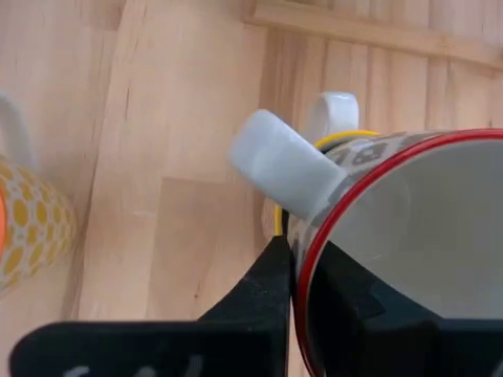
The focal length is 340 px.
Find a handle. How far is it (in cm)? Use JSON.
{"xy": [276, 158], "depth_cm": 8.0}
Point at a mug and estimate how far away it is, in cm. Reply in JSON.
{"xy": [5, 215], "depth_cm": 13.4}
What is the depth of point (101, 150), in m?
0.239
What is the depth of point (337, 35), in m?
0.280
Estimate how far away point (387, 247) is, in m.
0.138
